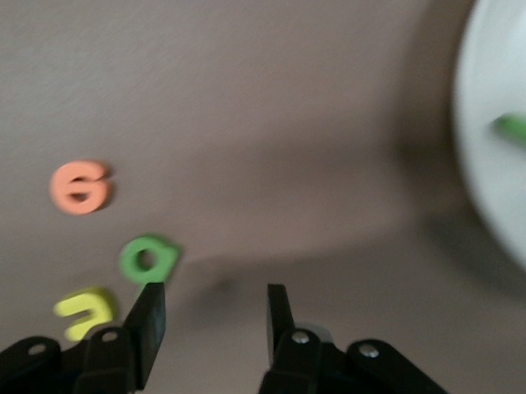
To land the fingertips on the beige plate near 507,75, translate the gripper 5.2 inches right, 3.9 inches up and 0.7 inches forward.
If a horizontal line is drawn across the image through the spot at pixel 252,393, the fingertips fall above it.
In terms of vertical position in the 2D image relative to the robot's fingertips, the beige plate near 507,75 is further up.
